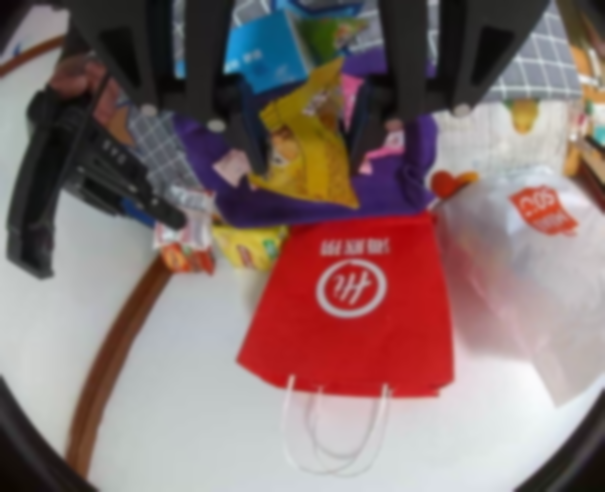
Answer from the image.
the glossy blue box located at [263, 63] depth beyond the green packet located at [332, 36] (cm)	2.9
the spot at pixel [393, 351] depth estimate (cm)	19.7
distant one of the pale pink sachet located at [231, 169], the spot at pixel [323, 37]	pale pink sachet located at [231, 169]
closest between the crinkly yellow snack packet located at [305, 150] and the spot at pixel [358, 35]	crinkly yellow snack packet located at [305, 150]
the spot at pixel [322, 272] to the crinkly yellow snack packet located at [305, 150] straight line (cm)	22.4
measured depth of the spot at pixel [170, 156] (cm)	36.6
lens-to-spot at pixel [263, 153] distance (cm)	9.6
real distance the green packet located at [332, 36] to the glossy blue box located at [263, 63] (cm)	7.5
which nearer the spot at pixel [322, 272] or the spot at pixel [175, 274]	spot at pixel [322, 272]
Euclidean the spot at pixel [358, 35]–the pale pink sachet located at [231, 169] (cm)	26.7
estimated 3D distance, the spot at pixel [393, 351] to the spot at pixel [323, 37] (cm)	31.2
